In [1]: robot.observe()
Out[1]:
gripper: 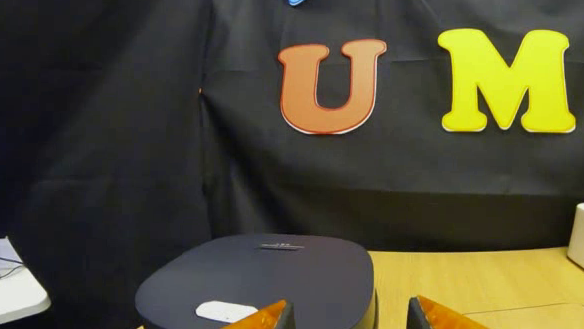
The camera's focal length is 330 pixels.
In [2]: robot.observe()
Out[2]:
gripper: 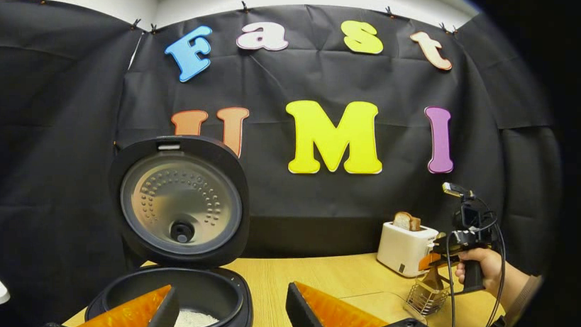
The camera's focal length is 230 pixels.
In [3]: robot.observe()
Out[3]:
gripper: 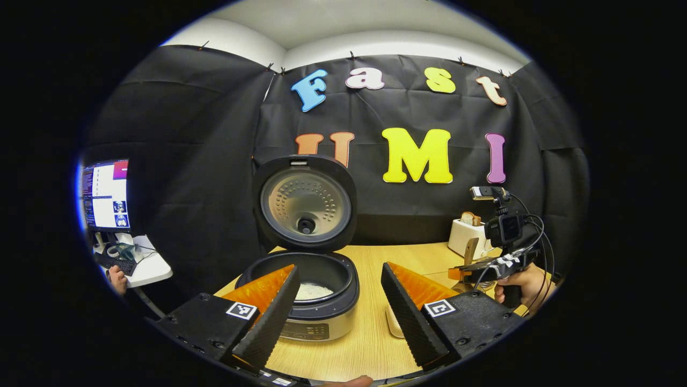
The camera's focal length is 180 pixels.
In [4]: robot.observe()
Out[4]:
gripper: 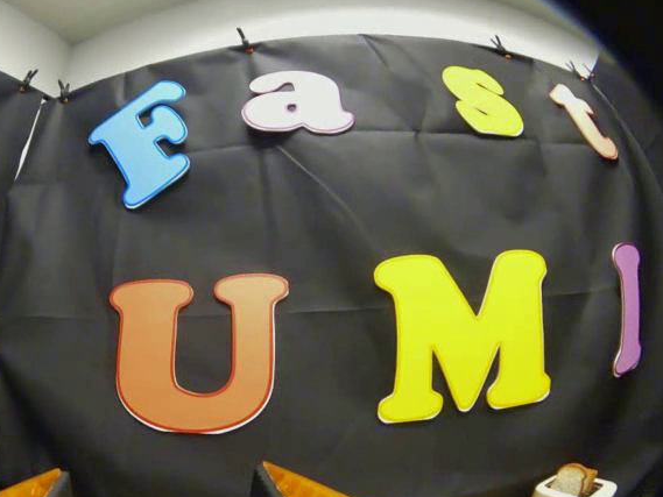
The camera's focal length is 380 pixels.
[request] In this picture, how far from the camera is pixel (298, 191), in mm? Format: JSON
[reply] {"value_mm": 664}
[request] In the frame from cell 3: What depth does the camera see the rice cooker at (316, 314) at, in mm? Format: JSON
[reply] {"value_mm": 163}
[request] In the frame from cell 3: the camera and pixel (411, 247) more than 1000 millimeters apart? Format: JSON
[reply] {"value": false}
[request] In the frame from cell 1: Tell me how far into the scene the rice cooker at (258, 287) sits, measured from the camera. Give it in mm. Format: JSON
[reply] {"value_mm": 236}
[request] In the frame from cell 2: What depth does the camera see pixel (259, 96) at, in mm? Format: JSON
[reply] {"value_mm": 823}
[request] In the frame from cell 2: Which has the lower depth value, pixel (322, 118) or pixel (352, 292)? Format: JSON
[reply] {"value": "pixel (352, 292)"}
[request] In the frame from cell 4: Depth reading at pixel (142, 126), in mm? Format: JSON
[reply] {"value_mm": 726}
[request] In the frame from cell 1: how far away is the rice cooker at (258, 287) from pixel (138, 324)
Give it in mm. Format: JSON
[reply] {"value_mm": 847}
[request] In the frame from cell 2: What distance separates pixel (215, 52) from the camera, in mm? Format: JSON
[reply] {"value_mm": 863}
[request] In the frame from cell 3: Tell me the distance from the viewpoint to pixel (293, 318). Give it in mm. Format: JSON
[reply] {"value_mm": 154}
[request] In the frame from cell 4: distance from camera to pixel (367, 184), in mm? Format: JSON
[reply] {"value_mm": 658}
